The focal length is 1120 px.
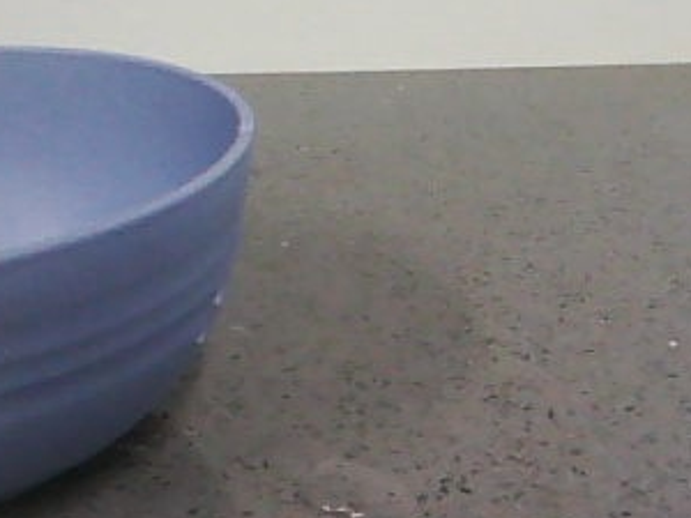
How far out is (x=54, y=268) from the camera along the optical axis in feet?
0.627

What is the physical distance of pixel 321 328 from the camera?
31.7 centimetres

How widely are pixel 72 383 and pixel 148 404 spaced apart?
0.110 ft

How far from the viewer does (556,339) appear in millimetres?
310

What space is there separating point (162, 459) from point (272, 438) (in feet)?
0.087

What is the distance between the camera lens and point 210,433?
26.7cm

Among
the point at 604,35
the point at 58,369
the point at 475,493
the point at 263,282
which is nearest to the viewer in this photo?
the point at 58,369

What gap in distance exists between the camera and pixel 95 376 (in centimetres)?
21.2

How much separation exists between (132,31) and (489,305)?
11.75 inches

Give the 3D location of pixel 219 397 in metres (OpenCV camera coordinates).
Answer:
(-0.032, 0.035, 0.283)

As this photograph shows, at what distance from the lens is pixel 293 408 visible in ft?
0.909

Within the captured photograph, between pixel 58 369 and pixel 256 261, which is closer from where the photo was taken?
pixel 58 369

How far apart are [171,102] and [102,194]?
0.120 feet

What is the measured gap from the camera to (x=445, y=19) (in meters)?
0.574

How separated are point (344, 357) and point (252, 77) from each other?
274 millimetres

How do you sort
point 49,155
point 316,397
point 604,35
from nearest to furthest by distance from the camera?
point 316,397
point 49,155
point 604,35

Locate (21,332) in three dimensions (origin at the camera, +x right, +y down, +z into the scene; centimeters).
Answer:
(-5.6, 1.3, 19.4)

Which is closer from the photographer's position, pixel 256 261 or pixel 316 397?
pixel 316 397

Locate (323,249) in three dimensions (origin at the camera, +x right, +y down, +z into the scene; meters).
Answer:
(-0.007, -0.003, 0.367)

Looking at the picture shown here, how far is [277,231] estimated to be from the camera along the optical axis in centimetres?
38.1

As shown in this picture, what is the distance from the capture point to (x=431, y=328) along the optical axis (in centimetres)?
31.6

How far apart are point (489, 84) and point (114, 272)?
1.178ft

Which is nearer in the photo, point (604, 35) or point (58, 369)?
point (58, 369)
